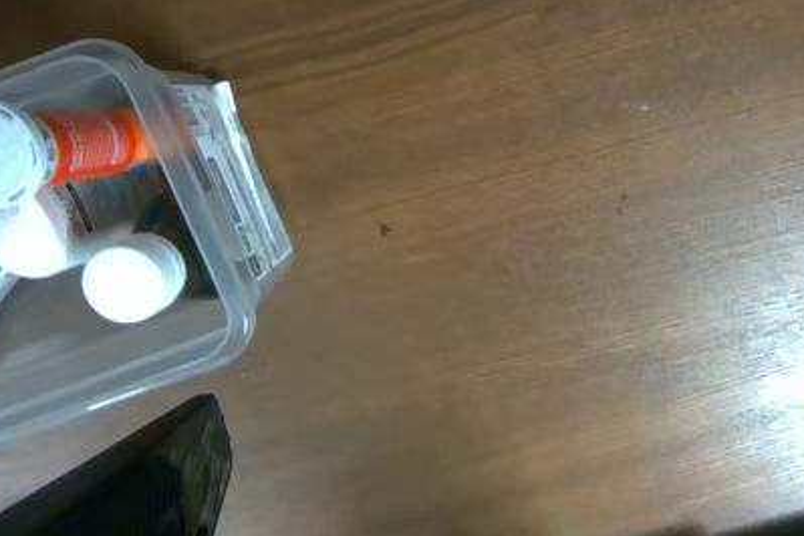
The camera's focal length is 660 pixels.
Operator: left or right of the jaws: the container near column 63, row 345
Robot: left
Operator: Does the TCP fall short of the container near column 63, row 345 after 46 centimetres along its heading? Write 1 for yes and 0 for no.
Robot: 0
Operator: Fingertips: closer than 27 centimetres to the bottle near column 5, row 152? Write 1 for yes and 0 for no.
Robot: 1
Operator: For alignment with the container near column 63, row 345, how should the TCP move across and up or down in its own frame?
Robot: left: 24.3 centimetres; down: 15.9 centimetres
